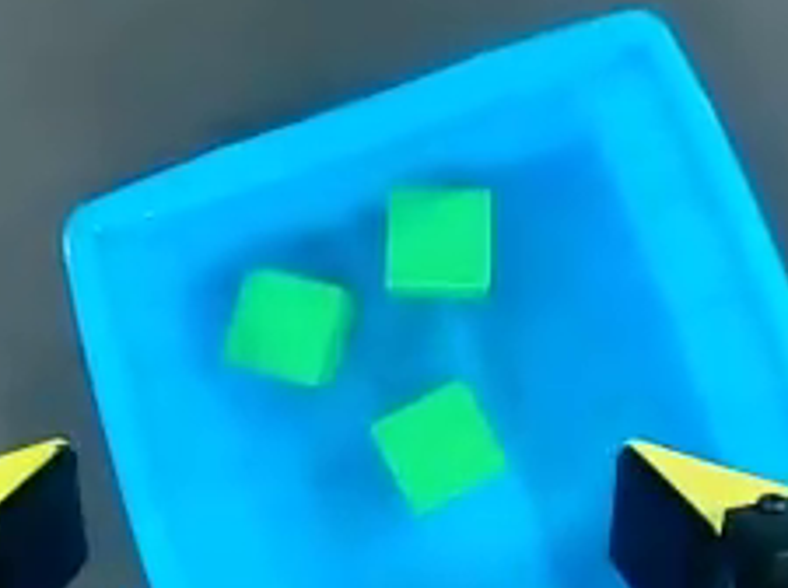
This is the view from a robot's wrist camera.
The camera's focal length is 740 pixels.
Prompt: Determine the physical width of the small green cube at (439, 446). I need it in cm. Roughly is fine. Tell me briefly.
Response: The small green cube at (439, 446): about 3 cm.

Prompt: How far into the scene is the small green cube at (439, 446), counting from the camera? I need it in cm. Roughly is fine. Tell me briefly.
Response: Roughly 19 cm from the viewpoint.

